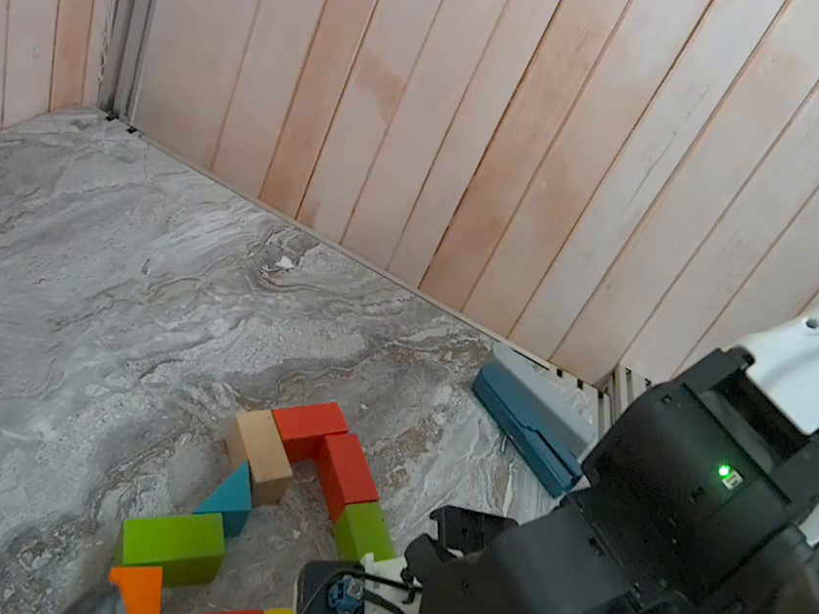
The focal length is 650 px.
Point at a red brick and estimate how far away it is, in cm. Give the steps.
Position in the image: (349, 486)
Edges: (336, 434), (353, 504)
Span in the image = sqrt((353 - 336)^2 + (504 - 434)^2) = 72 px
Real span: about 5.4 cm
Depth = focal length * real span / span in the image = 650 * 5.4 / 72 = 48.8 cm
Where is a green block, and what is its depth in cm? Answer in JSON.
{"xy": [174, 542], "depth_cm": 40.8}
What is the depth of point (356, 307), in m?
0.712
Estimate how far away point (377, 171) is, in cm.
82.1
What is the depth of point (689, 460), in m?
0.284
